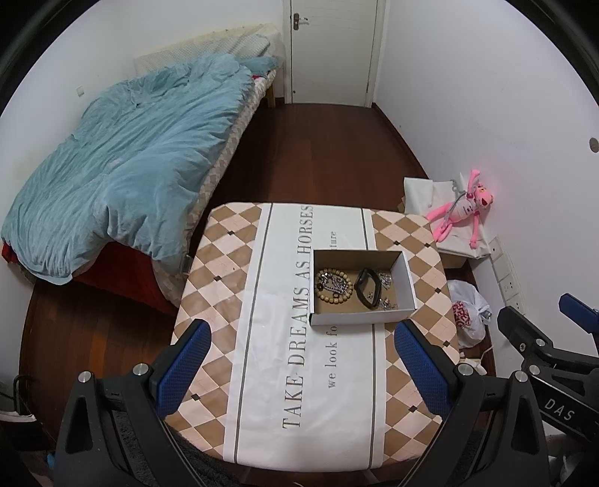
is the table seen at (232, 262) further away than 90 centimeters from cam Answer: nope
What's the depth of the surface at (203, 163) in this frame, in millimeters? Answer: Somewhere near 573 millimeters.
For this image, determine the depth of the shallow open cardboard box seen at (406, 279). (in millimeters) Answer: It's about 388 millimeters away.
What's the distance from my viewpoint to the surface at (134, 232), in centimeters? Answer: I'd estimate 40.0 centimeters.
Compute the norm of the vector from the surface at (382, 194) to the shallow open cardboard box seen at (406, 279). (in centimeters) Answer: About 100.2 centimeters.
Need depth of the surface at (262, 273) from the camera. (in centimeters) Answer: About 46.0 centimeters from the camera.
